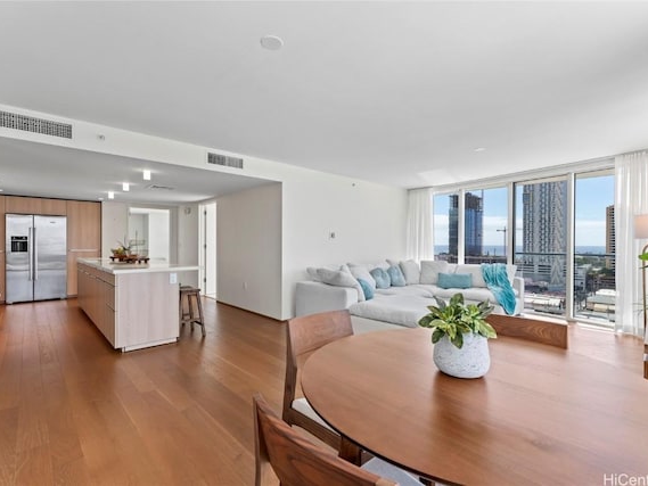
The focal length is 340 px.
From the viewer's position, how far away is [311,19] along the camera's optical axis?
6.08 ft

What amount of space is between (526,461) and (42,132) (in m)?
4.19

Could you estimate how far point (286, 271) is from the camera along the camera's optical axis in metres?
5.14

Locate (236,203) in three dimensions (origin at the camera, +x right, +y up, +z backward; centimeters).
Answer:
(-160, 73, -621)

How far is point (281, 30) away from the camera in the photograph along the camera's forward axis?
6.39 feet

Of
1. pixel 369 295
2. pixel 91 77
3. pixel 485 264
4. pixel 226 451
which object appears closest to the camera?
pixel 226 451

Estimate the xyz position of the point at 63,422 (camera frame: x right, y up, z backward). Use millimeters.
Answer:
(-1722, -1192, -2266)

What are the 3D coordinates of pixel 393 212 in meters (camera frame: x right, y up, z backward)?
(1.49, 0.65, -7.08)

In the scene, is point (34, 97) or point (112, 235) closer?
point (34, 97)

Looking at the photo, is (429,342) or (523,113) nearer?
(429,342)

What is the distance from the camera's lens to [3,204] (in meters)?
6.49

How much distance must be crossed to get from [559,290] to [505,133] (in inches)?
126

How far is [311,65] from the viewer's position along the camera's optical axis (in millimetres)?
2308

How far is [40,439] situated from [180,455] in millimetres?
914

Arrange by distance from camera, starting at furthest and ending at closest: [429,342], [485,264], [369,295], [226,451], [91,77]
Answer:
[485,264] → [369,295] → [91,77] → [226,451] → [429,342]

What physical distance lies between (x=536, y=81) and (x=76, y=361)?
4.81 m

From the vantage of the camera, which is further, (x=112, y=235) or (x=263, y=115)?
(x=112, y=235)

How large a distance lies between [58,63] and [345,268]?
3.84 meters

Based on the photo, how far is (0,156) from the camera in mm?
3772

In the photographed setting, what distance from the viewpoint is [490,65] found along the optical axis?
89.6 inches

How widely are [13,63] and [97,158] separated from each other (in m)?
1.56

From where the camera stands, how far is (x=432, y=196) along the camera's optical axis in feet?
23.0

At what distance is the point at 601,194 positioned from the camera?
494 cm
